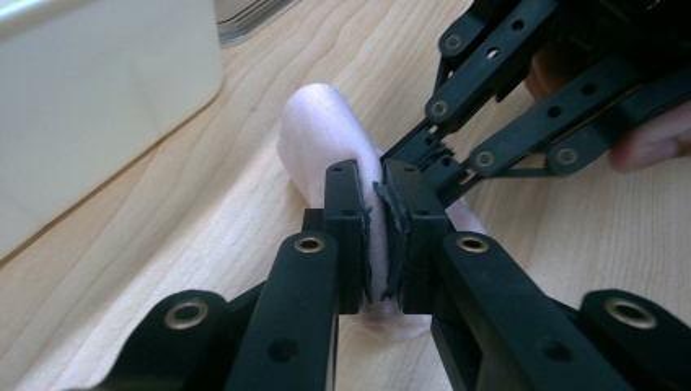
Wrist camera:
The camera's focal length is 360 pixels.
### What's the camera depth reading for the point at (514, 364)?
45mm.

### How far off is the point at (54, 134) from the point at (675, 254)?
260mm.

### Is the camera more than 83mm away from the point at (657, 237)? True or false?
True.

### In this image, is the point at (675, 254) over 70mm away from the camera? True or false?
True.

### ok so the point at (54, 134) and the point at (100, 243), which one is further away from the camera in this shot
The point at (100, 243).

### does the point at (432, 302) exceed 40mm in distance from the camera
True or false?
True.

